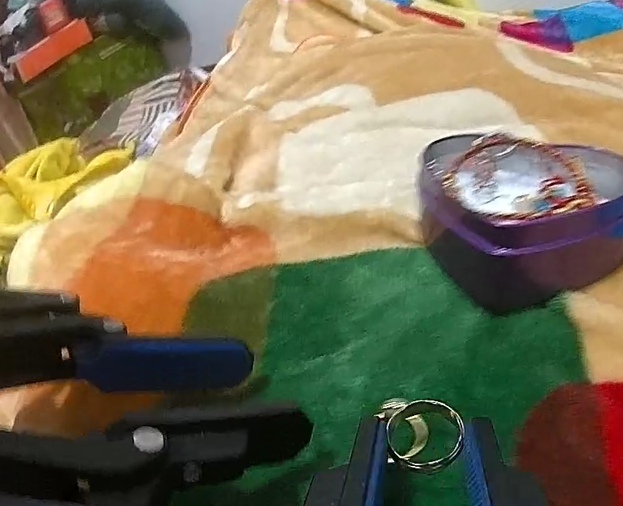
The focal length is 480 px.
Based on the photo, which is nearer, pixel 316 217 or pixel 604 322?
pixel 604 322

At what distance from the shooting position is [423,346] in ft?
0.529

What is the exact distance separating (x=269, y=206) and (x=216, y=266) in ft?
0.150

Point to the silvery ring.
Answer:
(428, 464)

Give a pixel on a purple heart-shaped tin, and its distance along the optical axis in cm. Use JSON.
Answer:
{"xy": [526, 237], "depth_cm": 14.6}

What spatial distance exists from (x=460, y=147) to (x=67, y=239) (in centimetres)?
20.4

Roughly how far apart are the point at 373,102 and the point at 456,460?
0.279 m

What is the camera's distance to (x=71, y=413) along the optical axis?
154 mm

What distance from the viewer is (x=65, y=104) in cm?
152.3

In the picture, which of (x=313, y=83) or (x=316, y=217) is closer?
(x=316, y=217)

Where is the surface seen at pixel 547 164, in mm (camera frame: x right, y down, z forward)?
(108, -44, 201)

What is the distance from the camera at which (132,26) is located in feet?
5.123

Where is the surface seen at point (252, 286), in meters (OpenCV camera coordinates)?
(-0.026, 0.014, 0.210)

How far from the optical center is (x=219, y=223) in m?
0.259

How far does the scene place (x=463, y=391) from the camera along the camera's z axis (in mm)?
141

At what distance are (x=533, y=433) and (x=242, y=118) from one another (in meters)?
0.319

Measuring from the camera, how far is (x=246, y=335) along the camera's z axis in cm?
18.5

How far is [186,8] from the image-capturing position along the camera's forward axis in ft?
5.345

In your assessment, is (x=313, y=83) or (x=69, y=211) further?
(x=313, y=83)
